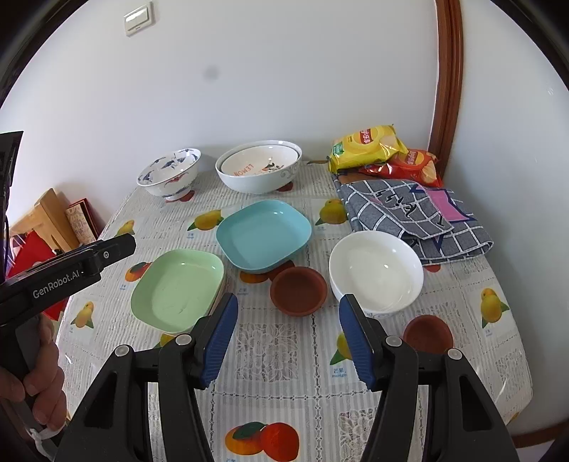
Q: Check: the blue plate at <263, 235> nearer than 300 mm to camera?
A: No.
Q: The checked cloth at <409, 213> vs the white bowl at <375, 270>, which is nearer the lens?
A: white bowl
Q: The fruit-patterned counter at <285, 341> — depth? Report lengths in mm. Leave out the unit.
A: 251
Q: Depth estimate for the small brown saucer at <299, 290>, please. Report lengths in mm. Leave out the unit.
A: 281
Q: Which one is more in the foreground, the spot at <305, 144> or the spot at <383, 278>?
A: spot at <383, 278>
